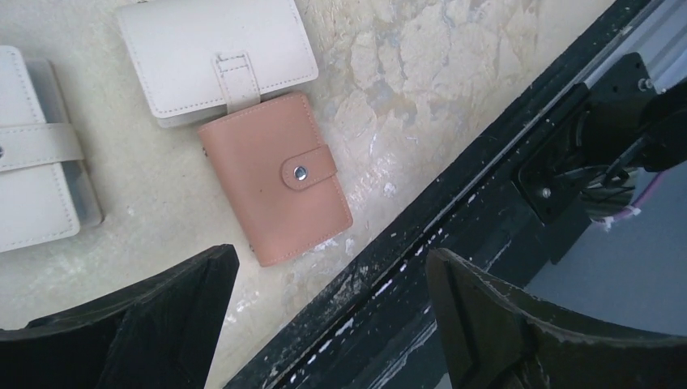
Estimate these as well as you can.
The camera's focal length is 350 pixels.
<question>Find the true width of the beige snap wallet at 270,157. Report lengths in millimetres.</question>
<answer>75</answer>
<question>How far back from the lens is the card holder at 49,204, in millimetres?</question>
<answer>192</answer>
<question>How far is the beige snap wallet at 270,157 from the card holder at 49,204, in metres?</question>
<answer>0.126</answer>
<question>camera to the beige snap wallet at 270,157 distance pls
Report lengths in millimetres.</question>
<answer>233</answer>
